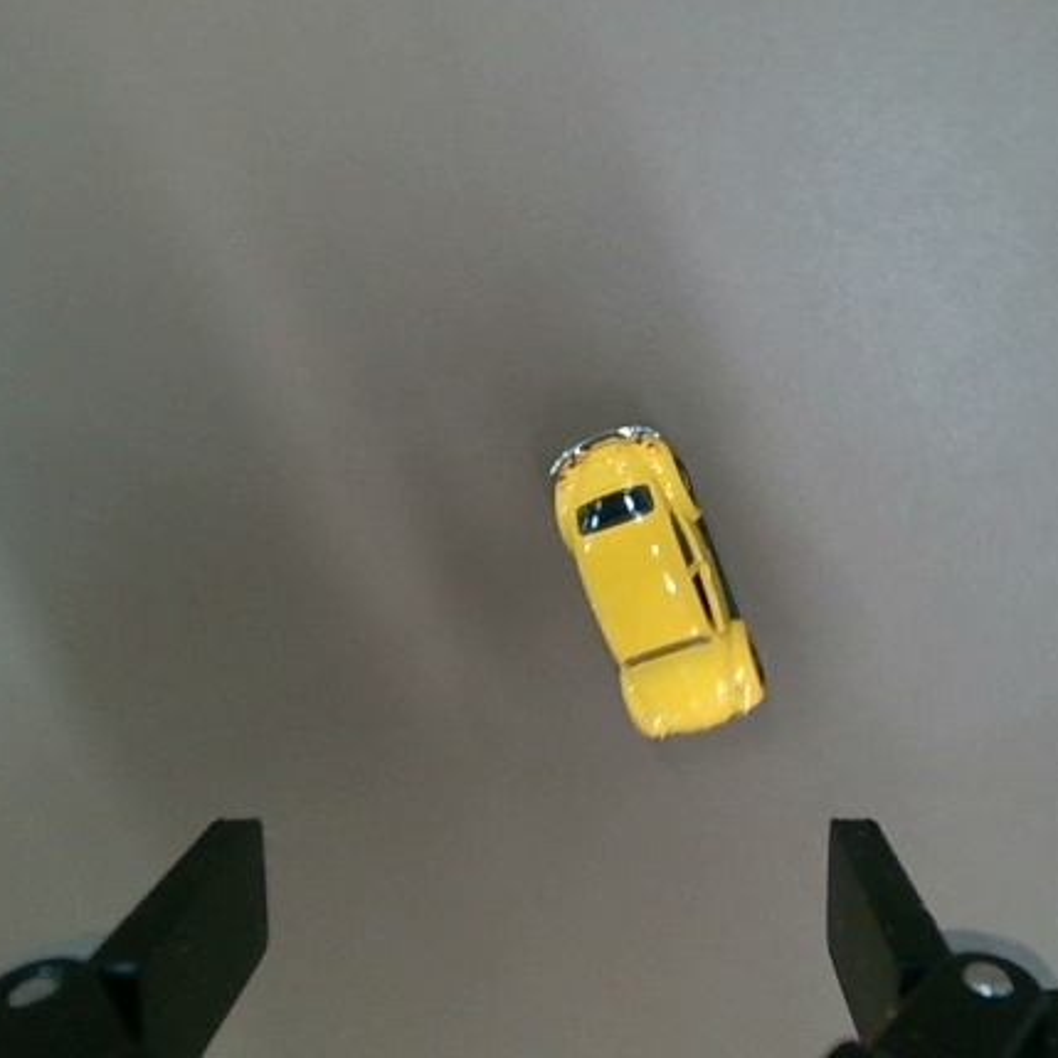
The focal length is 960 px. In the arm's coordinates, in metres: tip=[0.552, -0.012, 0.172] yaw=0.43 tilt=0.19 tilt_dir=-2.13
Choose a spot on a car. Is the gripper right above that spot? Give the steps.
Car: at (632, 526)
Spot straight below the gripper: (651, 583)
Error right in the image ≈ -0.006 m
Error up in the image ≈ 0.018 m
Image right, in the arm's axes = (cos(yaw), sin(yaw)) = (cos(0.43), sin(0.43)) = (0.909, 0.417)
Image up, in the arm's axes = (-sin(yaw), cos(yaw)) = (-0.417, 0.909)
Move = error right × image right + error up × image up = -0.006 × (0.909, 0.417) + 0.018 × (-0.417, 0.909) = (-0.013, 0.014) m
Goal = tip + move = (0.552, -0.012) + (-0.013, 0.014) = (0.539, 0.002) m
Length of the move = √((-0.013)² + 0.014²) = 0.019 m
Lined up (within 0.02 m)? 0.019 < 0.02, so yes
